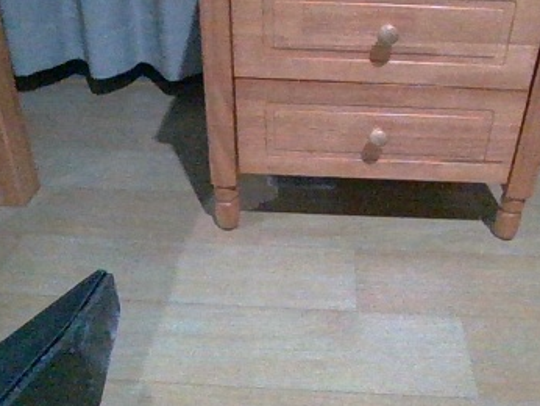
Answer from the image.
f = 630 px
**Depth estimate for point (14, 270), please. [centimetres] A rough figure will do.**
85 cm

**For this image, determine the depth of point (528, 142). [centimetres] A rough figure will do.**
76 cm

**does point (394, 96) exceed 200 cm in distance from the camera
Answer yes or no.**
no

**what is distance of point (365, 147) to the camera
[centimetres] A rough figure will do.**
79 cm

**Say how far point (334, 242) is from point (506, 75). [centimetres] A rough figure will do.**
33 cm

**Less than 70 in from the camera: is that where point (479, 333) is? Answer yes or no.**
yes

